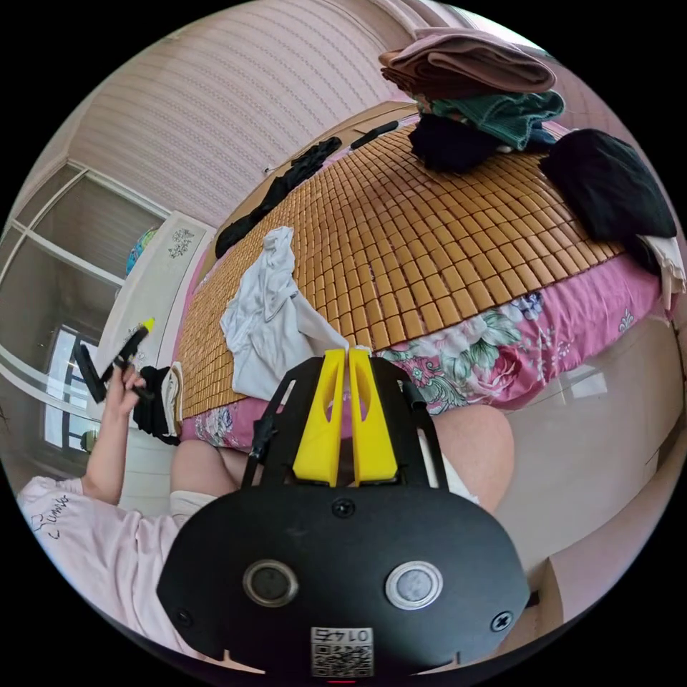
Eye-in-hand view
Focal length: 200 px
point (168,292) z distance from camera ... 45.2 inches
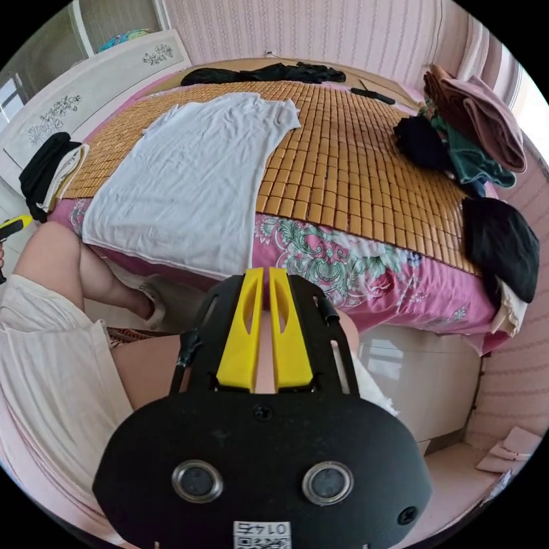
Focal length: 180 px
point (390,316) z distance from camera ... 12.5 inches
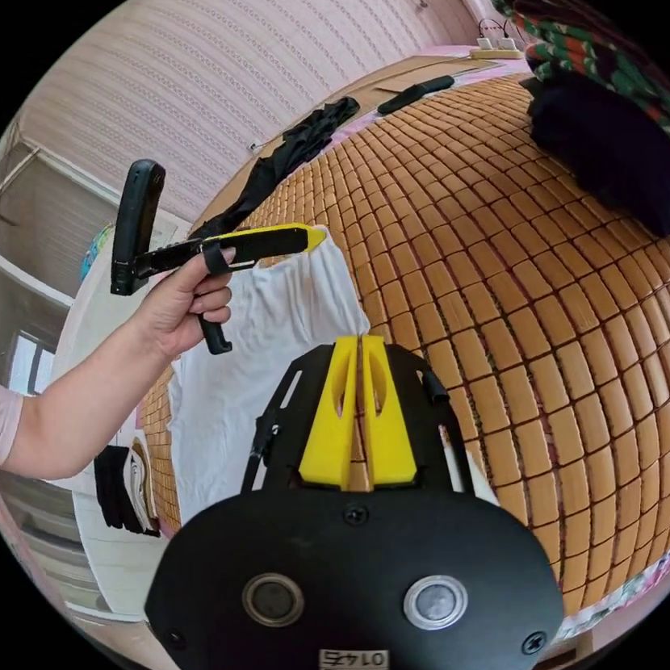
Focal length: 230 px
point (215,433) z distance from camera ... 13.3 inches
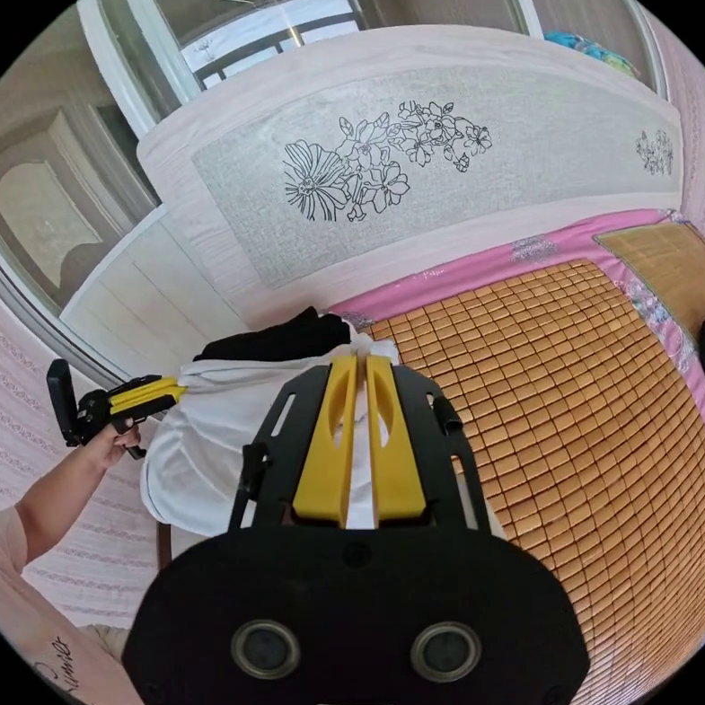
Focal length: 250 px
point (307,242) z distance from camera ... 21.0 inches
